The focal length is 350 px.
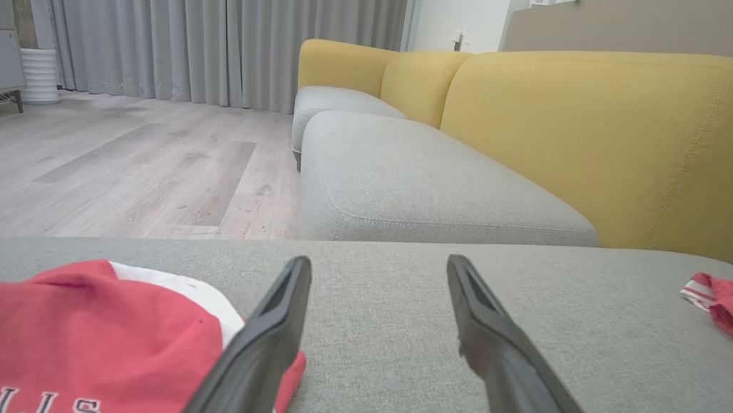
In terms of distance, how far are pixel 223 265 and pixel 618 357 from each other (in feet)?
1.051

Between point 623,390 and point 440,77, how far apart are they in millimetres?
1580

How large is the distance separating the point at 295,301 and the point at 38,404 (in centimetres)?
11.6

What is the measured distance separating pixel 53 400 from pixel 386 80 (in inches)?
102.51

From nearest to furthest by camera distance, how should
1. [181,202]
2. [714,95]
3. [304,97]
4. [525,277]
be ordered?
[525,277] < [714,95] < [181,202] < [304,97]

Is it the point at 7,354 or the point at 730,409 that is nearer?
the point at 7,354

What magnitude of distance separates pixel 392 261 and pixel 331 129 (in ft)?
2.635

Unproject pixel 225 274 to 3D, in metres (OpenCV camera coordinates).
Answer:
(-0.117, 0.057, 0.290)

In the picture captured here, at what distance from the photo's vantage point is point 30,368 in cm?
12.8

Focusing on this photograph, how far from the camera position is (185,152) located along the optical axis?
1839mm

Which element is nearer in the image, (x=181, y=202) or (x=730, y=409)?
(x=730, y=409)

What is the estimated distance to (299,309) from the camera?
8.7 centimetres

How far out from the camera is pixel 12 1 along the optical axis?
2266 millimetres

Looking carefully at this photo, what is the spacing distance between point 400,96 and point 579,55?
1.341m

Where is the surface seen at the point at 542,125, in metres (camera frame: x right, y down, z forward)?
(0.470, -0.215, 0.931)

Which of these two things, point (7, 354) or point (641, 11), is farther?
point (641, 11)

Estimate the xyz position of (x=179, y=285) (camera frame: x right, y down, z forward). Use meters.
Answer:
(-0.111, 0.047, 0.204)

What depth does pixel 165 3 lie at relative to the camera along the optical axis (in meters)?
2.986

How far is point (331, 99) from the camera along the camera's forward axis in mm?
1833

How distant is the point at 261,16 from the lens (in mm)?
3147

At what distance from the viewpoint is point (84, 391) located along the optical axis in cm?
12.9

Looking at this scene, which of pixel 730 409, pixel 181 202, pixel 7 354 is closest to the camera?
pixel 7 354

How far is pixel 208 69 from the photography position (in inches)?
126.58
